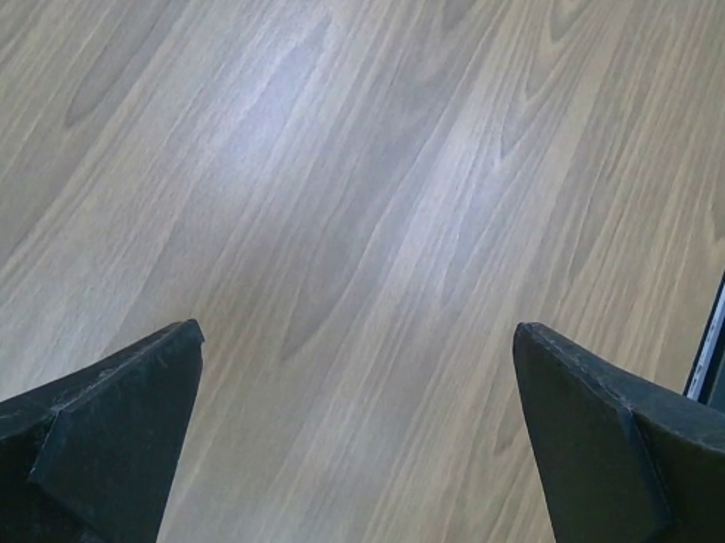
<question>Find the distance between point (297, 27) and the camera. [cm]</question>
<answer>32.1</answer>
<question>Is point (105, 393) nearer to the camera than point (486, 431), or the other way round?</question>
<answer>point (105, 393)</answer>
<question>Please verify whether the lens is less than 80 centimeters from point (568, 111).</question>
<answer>Yep.</answer>
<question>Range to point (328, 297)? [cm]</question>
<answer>31.2</answer>
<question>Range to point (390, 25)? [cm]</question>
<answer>33.6</answer>
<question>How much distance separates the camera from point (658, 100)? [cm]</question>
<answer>38.6</answer>
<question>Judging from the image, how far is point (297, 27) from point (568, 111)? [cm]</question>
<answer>17.7</answer>
